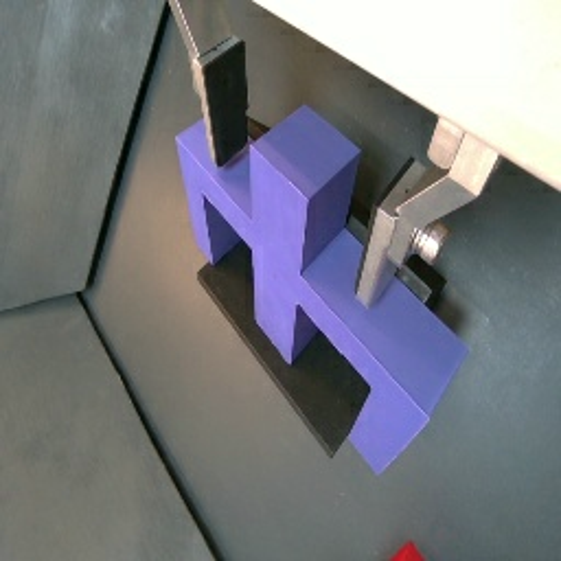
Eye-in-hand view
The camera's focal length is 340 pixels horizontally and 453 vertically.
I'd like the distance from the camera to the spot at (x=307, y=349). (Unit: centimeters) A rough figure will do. About 20 centimeters
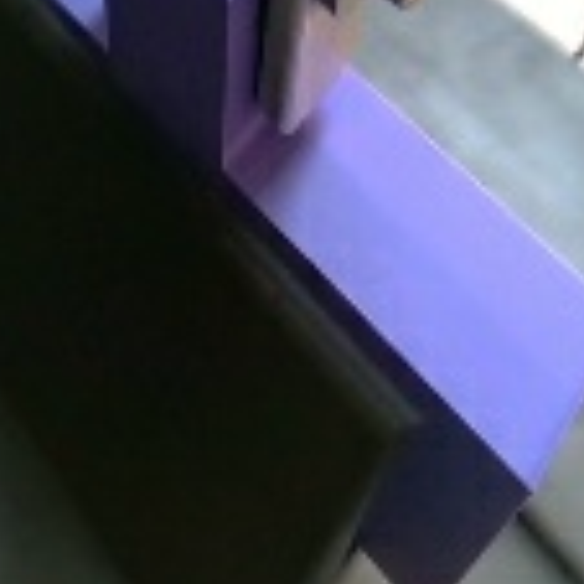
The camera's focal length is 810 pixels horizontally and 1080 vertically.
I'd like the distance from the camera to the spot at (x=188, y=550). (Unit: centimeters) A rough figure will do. About 14 centimeters
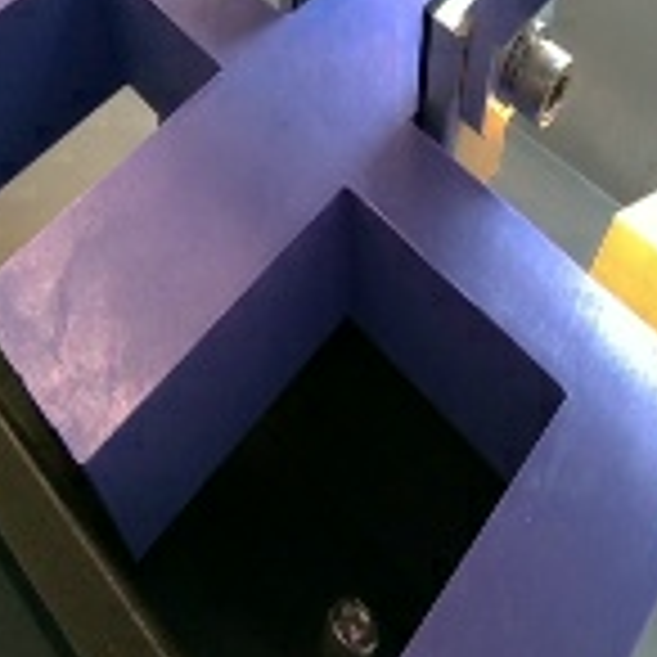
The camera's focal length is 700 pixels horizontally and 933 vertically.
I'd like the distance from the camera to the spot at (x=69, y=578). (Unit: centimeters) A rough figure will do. About 8 centimeters
